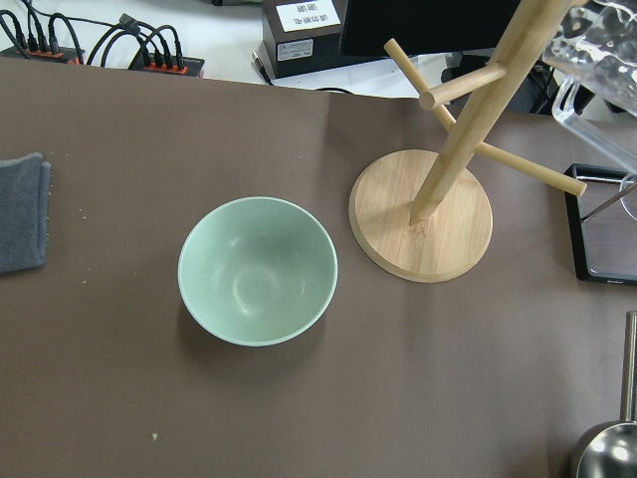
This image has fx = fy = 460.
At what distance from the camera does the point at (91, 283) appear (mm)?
431 mm.
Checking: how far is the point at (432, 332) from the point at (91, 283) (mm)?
324 mm.
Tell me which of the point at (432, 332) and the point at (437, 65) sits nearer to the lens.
The point at (432, 332).
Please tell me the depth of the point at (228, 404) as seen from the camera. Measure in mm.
397 mm.
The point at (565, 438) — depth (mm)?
406 mm.
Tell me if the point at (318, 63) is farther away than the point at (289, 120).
Yes.
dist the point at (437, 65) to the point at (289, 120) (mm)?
314 mm.
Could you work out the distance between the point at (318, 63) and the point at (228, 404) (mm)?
488 mm.
